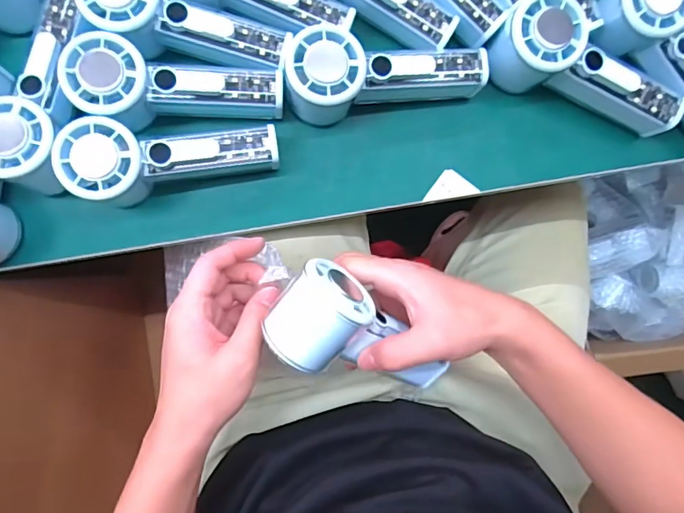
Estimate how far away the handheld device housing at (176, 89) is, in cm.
35.6
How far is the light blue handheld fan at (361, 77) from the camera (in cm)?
36.2
